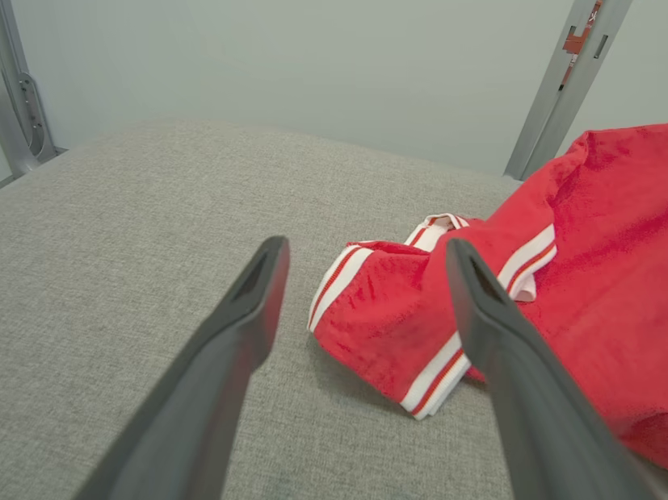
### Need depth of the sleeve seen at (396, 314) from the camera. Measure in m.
0.183 m or so.

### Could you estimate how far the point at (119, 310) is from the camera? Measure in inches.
8.7 in from the camera.

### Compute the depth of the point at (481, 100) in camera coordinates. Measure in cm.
64.5 cm from the camera.

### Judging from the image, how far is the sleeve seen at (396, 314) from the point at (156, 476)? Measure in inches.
Straight line: 5.4 in.

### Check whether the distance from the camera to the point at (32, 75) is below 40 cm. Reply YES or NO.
NO.

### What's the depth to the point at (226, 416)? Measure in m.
About 0.071 m.

